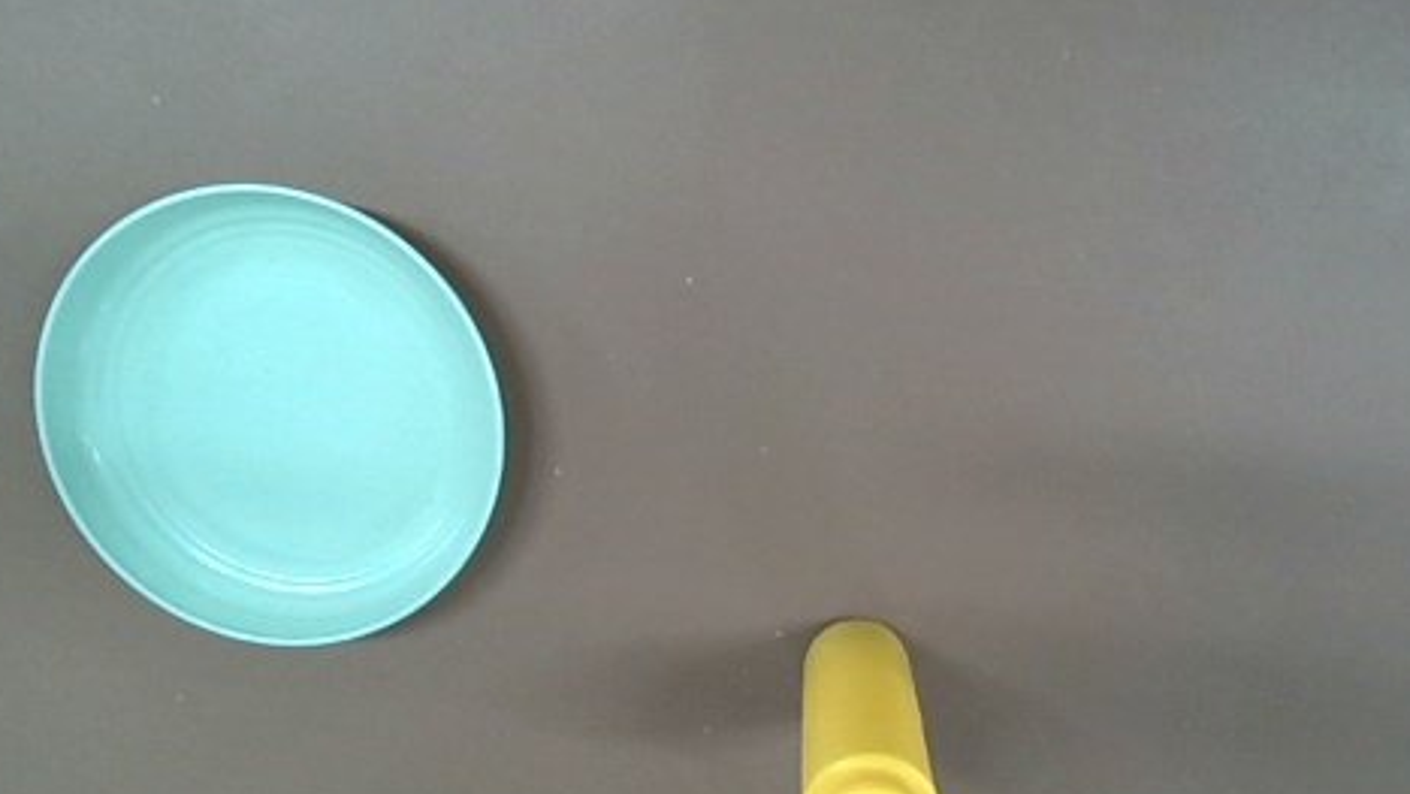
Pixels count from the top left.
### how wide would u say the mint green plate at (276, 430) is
Roughly 0.199 m.

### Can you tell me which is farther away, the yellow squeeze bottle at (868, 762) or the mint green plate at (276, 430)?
The mint green plate.

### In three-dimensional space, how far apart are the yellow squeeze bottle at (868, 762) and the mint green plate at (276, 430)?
Roughly 0.297 m.

